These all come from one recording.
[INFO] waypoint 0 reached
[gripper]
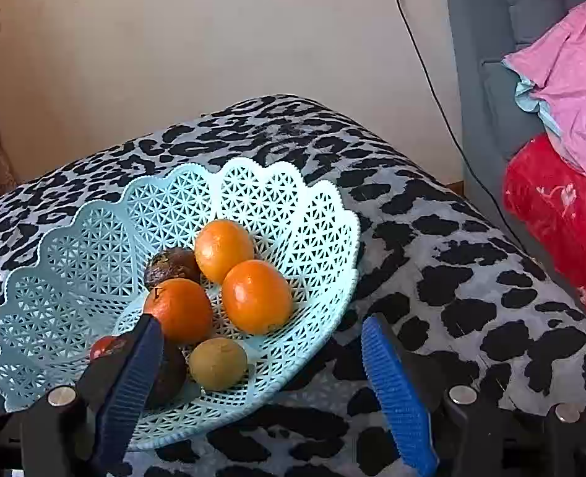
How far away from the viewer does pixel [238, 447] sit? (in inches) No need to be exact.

6 in

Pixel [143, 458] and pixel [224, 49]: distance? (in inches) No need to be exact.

47 in

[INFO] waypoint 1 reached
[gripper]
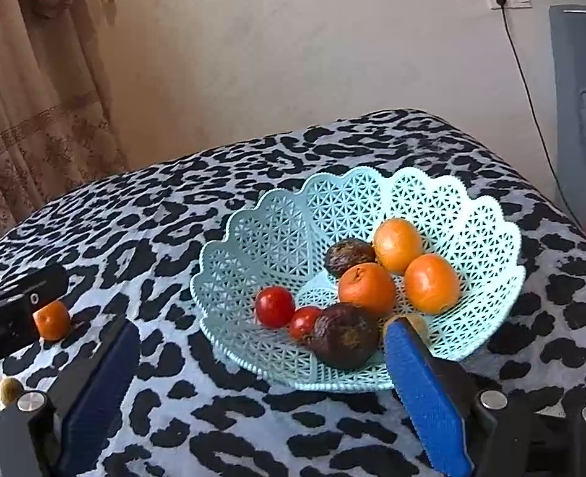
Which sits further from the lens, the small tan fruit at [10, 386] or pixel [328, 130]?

pixel [328, 130]

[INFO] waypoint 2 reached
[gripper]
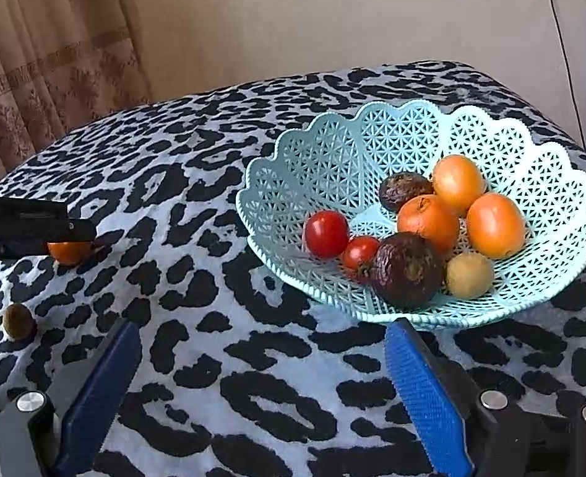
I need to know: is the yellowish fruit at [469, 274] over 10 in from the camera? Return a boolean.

false

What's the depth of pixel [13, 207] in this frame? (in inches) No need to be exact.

7 in

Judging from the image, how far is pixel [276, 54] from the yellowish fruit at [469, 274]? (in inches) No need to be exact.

47 in

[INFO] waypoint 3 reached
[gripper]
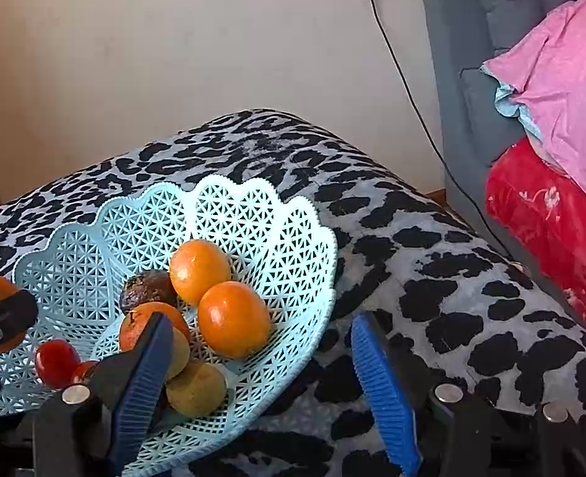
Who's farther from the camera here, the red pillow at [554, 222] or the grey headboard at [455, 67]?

the grey headboard

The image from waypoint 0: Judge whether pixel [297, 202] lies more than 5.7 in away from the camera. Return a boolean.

true

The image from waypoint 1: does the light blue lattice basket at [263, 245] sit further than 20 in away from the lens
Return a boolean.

false

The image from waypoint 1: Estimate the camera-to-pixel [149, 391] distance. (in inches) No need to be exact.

9 in

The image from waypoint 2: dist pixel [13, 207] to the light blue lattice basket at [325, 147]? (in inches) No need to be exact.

9 in

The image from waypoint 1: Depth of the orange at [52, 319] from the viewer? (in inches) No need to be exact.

11 in

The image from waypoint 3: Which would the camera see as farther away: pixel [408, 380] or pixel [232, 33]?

pixel [232, 33]

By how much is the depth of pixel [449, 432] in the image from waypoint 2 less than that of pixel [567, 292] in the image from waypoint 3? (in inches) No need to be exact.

29 in

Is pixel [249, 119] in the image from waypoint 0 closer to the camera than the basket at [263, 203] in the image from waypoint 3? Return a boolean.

false

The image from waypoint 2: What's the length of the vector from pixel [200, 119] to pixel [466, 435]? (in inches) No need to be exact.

20 in

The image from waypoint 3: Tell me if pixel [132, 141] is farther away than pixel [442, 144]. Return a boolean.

false

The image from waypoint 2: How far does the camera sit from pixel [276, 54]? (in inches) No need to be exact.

47 in

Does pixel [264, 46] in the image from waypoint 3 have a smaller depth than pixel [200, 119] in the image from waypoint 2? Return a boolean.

false

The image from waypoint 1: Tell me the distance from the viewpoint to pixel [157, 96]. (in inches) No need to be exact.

50 in

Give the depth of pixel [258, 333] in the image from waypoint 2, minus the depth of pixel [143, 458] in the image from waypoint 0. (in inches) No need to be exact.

2 in

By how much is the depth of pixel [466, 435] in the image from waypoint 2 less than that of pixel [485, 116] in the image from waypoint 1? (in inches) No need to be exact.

44 in

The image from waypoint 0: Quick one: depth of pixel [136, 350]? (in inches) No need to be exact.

4 in

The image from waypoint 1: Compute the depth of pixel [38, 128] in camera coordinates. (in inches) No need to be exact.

38 in

